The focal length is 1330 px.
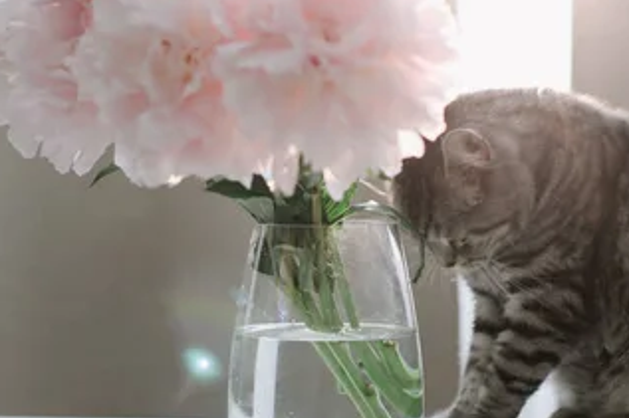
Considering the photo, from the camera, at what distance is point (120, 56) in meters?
0.79

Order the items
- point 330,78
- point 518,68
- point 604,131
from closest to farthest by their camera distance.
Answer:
point 330,78
point 604,131
point 518,68

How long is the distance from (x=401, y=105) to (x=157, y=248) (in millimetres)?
909

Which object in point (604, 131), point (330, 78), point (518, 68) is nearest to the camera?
point (330, 78)

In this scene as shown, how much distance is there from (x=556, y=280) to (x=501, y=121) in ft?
0.49

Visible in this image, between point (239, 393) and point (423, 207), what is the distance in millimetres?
235

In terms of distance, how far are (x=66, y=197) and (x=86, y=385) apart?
238mm

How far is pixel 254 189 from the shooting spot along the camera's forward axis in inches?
38.1

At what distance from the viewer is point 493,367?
110 cm

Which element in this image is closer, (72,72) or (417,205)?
(72,72)

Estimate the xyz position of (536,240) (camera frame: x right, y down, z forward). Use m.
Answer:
(0.19, 0.03, 1.12)

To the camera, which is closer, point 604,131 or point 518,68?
point 604,131

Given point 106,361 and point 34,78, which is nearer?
point 34,78

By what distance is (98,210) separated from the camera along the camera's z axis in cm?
168

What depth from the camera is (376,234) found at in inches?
39.7

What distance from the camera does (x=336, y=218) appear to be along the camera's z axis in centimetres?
98

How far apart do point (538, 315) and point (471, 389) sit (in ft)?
0.30

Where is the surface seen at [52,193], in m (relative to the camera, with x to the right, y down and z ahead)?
(-0.33, -0.02, 1.69)

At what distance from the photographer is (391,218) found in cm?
103

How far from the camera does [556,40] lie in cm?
161

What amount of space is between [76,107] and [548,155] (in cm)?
47

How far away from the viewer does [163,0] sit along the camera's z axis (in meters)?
0.79

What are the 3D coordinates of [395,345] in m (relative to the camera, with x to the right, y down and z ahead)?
(0.06, 0.10, 0.98)
